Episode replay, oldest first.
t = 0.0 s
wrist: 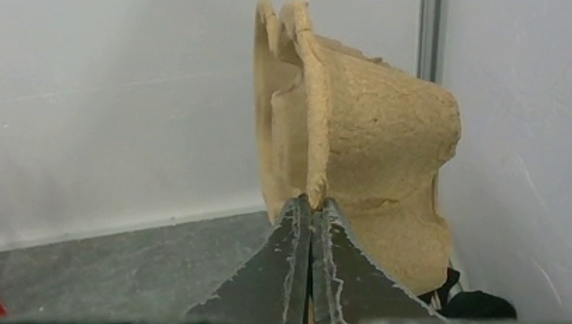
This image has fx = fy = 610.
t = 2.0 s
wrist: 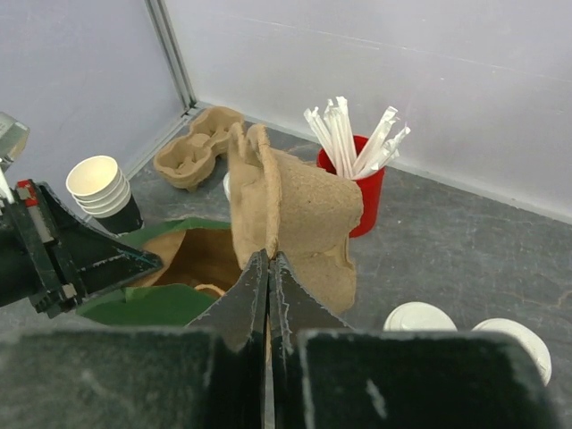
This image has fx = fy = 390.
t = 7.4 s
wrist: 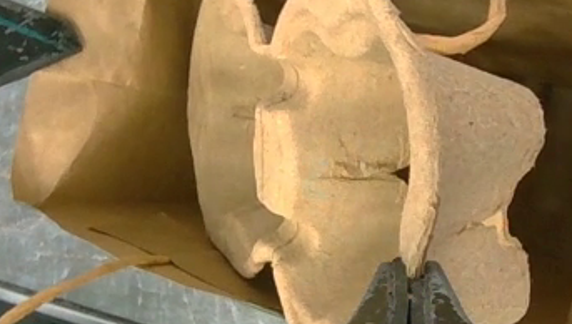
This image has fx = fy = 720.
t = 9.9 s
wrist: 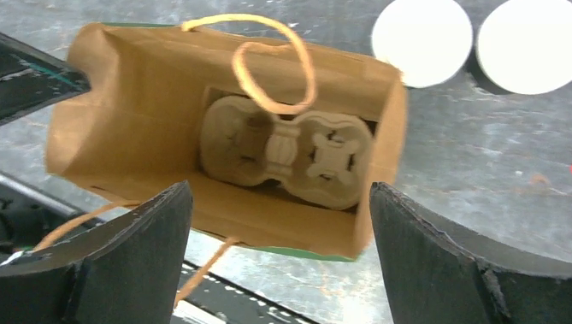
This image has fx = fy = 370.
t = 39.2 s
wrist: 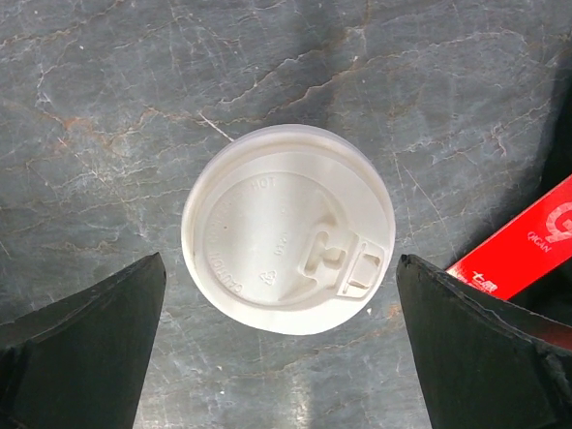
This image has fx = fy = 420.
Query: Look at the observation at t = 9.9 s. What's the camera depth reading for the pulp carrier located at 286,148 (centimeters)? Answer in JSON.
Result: {"estimate_cm": 40.9}
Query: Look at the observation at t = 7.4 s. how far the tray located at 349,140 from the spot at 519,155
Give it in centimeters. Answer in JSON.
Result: {"estimate_cm": 5.1}
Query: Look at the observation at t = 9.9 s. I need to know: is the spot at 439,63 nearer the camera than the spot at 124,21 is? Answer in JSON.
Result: {"estimate": true}
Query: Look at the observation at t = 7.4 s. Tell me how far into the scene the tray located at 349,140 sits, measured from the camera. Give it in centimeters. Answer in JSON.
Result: {"estimate_cm": 20.9}
